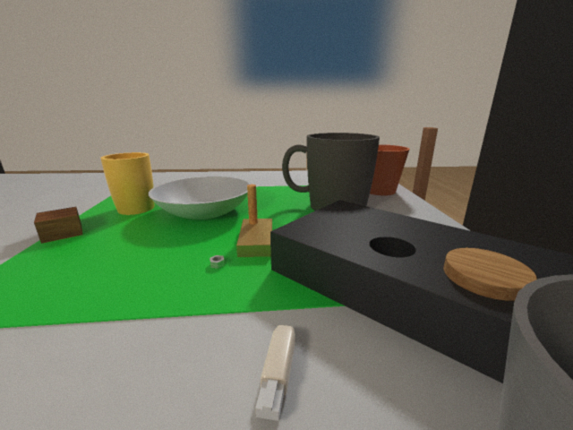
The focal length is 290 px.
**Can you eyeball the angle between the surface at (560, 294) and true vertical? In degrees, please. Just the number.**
8

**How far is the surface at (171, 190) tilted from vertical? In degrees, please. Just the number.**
36

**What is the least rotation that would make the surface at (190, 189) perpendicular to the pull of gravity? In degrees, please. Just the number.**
49

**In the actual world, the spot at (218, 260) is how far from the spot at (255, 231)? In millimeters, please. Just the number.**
55

